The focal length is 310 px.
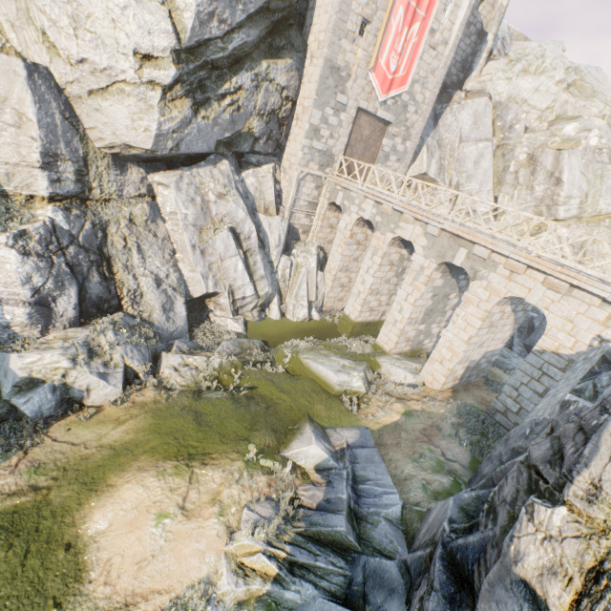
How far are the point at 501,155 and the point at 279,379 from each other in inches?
1024

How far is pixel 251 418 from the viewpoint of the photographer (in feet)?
33.5

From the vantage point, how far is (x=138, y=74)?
480 inches

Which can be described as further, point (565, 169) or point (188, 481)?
point (565, 169)

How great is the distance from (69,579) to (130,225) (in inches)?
486

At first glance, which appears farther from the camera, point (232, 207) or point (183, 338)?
point (232, 207)

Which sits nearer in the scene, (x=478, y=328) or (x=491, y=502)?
(x=491, y=502)

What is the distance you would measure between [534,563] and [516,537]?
348 mm

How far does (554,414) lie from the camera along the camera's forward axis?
7.50 meters

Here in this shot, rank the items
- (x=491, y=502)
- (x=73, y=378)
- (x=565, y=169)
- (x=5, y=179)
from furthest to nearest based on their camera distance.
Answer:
(x=565, y=169), (x=5, y=179), (x=73, y=378), (x=491, y=502)

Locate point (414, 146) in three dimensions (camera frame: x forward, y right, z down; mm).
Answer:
(21656, 7749, -11268)

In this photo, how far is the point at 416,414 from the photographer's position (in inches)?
469

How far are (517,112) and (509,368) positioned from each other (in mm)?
21027

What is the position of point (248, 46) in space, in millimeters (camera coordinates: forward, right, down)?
(14539, -2703, -12335)

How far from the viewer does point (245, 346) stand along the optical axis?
587 inches

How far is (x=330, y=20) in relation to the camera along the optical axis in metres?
15.3

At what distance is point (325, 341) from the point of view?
1698cm

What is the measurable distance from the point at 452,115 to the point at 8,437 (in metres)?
31.0

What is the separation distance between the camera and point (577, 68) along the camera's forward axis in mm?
26094

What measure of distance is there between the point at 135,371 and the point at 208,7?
1470 centimetres

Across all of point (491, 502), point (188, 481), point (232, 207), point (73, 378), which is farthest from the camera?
point (232, 207)

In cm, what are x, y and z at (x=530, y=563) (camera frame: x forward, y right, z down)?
(346, 255, 292)

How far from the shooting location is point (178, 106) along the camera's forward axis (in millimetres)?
13375
